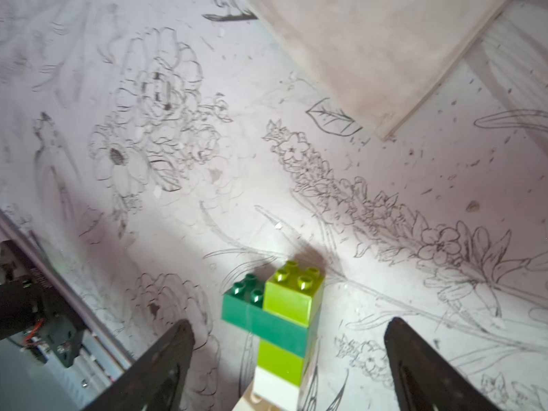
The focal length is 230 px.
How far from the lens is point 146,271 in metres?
0.25

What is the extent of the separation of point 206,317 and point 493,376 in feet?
0.68

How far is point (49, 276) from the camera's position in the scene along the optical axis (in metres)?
0.34

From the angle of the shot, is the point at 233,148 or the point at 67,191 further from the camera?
the point at 67,191

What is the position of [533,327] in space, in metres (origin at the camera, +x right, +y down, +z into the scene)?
(0.139, 0.061, 0.115)

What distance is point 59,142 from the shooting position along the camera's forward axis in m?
0.30

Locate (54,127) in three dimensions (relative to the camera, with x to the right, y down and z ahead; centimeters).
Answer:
(-26.7, -8.9, 29.9)

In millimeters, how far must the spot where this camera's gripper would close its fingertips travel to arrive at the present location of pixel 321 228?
79

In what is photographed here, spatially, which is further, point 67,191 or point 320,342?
point 67,191

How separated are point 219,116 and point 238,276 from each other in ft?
0.41

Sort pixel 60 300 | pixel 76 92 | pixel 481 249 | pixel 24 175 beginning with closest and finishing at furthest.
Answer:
pixel 481 249, pixel 76 92, pixel 60 300, pixel 24 175

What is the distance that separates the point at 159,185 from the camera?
229 mm

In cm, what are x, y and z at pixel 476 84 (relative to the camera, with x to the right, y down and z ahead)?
(10.9, -6.1, 11.6)

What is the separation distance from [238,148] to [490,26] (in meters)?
0.17

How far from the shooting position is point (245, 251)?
0.19 metres

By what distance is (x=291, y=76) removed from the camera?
0.16m

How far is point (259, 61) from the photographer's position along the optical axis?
17.0 centimetres

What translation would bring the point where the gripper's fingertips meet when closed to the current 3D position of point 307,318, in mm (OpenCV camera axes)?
(13, 15, 44)

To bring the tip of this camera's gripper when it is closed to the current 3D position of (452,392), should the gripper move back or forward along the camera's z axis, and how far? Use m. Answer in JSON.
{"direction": "back", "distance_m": 0.038}

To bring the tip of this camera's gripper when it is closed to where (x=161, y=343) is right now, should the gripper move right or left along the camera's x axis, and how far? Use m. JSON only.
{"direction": "left", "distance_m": 0.045}

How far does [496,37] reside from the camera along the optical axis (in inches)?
4.34

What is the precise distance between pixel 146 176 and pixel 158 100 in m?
0.07

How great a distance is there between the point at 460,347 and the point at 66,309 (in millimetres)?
419

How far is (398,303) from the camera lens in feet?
0.47

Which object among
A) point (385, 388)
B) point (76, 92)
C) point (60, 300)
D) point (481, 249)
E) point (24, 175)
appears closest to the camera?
point (481, 249)

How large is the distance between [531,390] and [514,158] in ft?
0.39

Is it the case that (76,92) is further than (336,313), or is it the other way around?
(76,92)
